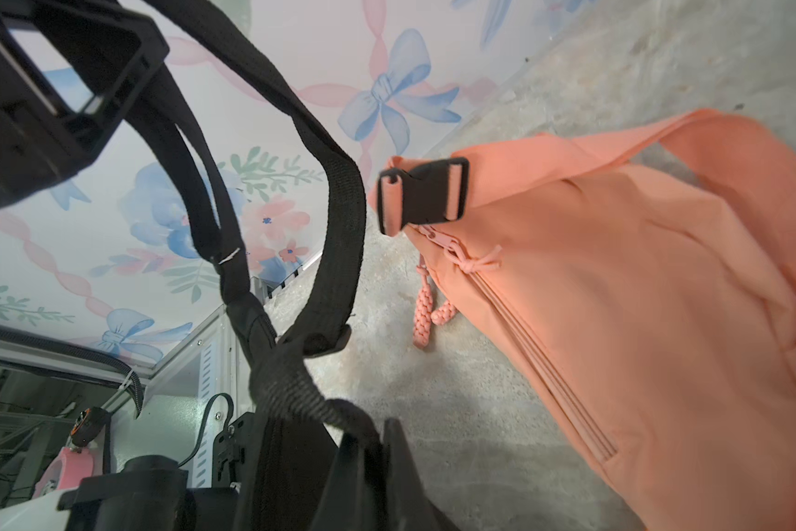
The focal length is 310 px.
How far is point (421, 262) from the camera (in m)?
0.317
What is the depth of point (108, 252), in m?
0.417
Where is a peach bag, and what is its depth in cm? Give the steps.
Position in the image: (658, 294)
Edges: (607, 133), (607, 483)
Apparent size = 483 - 133 = 350 px
Real size ≈ 21.3 cm
Distance from the camera = focal length × real size / apparent size = 310 × 21.3 / 350 = 18.9 cm
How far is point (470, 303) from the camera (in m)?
0.262
